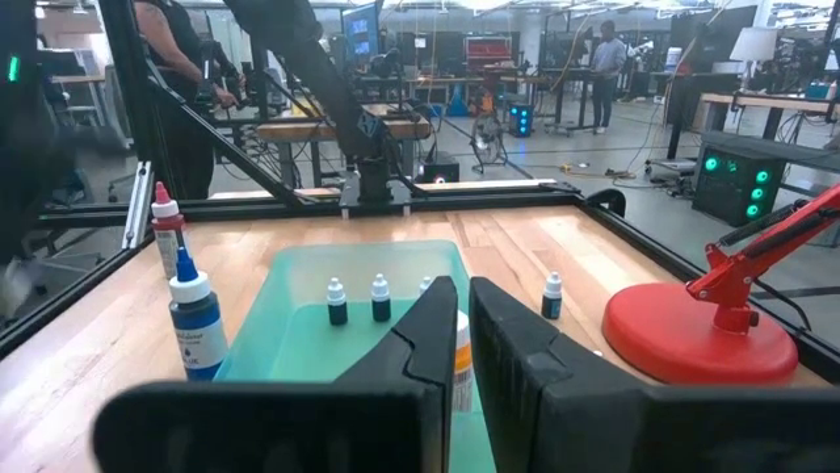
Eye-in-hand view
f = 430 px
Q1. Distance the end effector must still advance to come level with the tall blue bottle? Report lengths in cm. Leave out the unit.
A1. 15.2

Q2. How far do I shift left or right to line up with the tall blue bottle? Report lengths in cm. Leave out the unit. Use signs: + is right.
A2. -16.3

